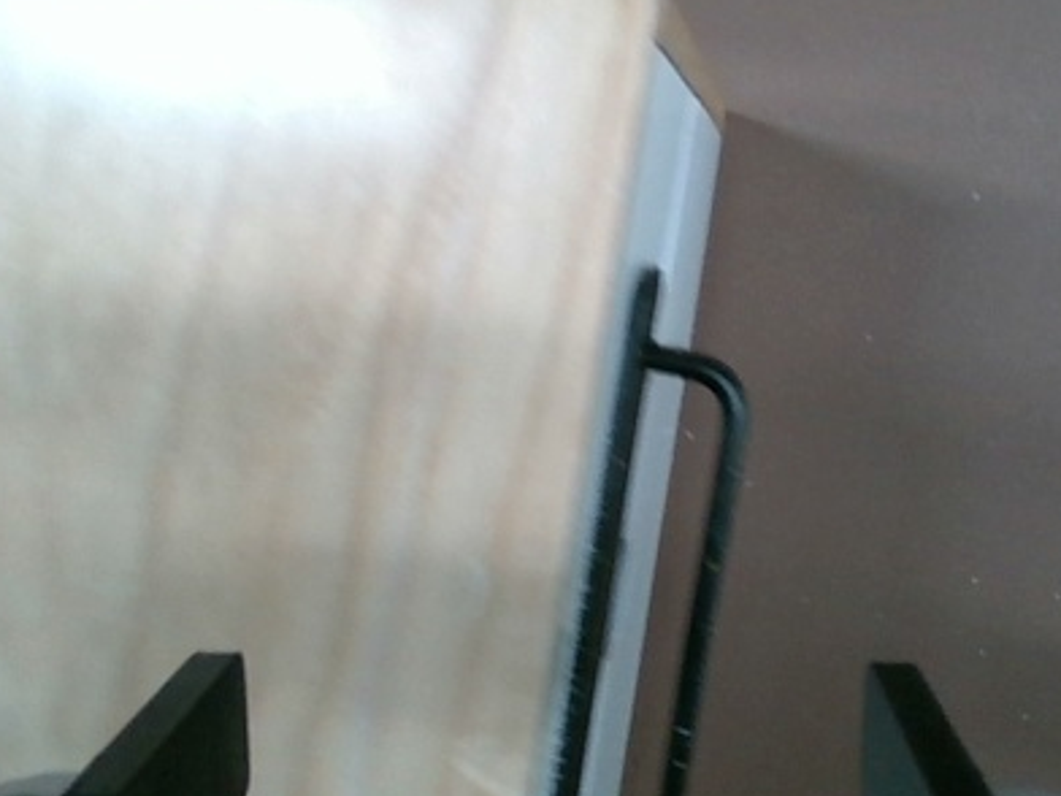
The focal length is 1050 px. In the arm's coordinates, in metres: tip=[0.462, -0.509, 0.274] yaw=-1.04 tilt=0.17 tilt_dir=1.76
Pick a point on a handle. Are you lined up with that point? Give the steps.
Handle: at (696, 615)
Going straight down, the gripper lands at: (707, 451)
Gap right in the picture ≈ 0.010 m
Gap up in the picture ≈ -0.023 m
Picture right, in the arm's axes = (cos(yaw), sin(yaw)) = (cos(-1.04), sin(-1.04)) = (0.506, -0.862)
Picture up, in the arm's axes = (-sin(yaw), cos(yaw)) = (0.862, 0.506)
Move = gap right × picture right + gap up × picture up = 0.010 × (0.506, -0.862) + (-0.023) × (0.862, 0.506) = (-0.015, -0.020) m
New position = tip + move = (0.462, -0.509) + (-0.015, -0.020) = (0.447, -0.529) m
Length of the move = √((-0.015)² + (-0.020)²) = 0.025 m
Lined up (within 0.02 m)? 0.025 ≥ 0.02, so no
